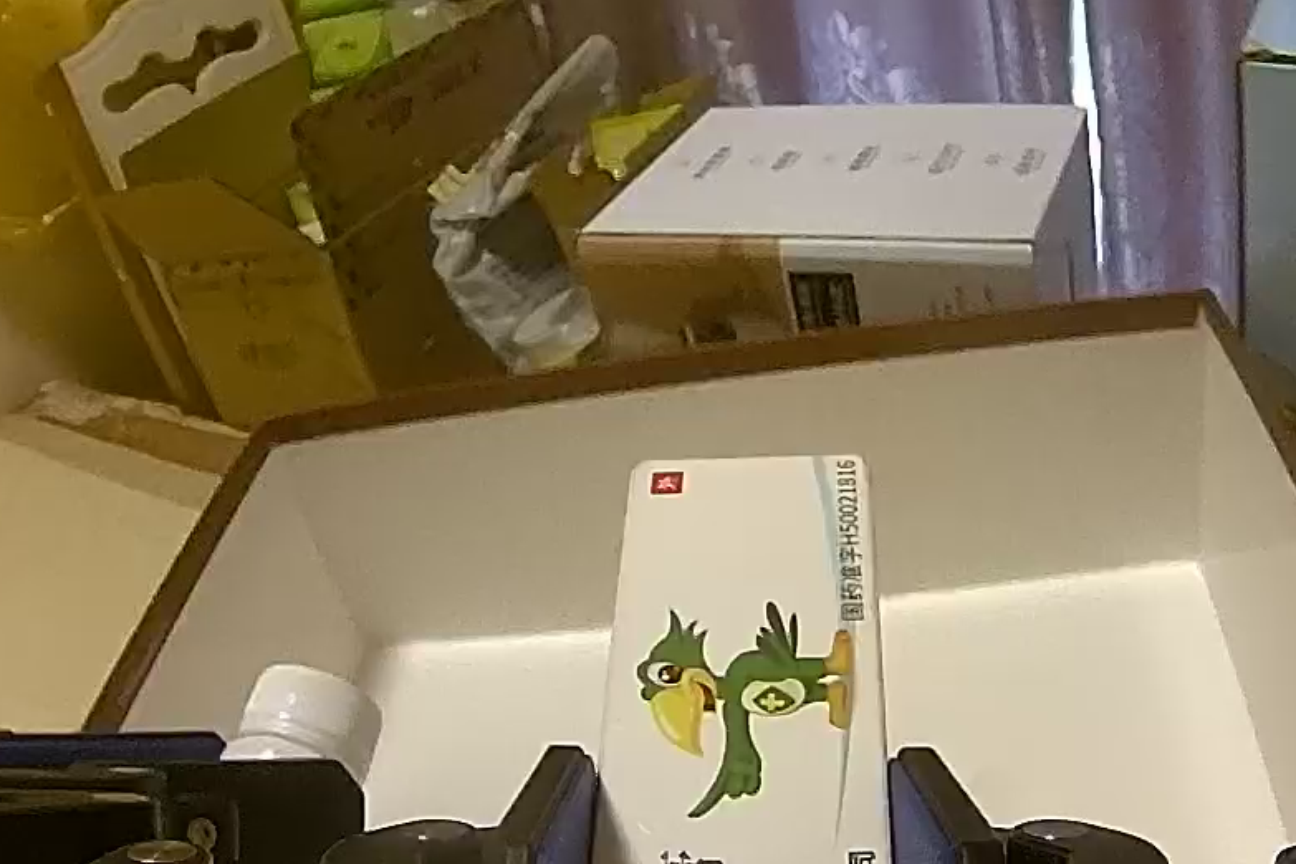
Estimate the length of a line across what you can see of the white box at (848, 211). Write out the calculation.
Real size ≈ 19.8 cm
Edges: (577, 243), (1089, 183)
Size in the image = √((1089 - 577)² + (243 - 183)²) = 516 px
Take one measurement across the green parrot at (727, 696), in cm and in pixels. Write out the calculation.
Real size ≈ 2.5 cm
Edges: (659, 724), (851, 647)
Size in the image = √((851 - 659)² + (724 - 647)²) = 207 px
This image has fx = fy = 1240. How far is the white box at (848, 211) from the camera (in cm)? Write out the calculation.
Distance = focal length · real size / size in the image = 1240 · 19.8 / 516 = 47.6 cm
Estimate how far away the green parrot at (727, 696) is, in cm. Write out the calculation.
Distance = focal length · real size / size in the image = 1240 · 2.5 / 207 = 15.0 cm
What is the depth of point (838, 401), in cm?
41.7
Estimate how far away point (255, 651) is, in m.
0.41
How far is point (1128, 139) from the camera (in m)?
1.34
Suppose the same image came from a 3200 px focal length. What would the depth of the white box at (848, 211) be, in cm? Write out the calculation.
Distance = focal length · real size / size in the image = 3200 · 19.8 / 516 = 122.8 cm
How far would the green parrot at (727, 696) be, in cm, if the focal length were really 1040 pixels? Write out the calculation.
Distance = focal length · real size / size in the image = 1040 · 2.5 / 207 = 12.6 cm
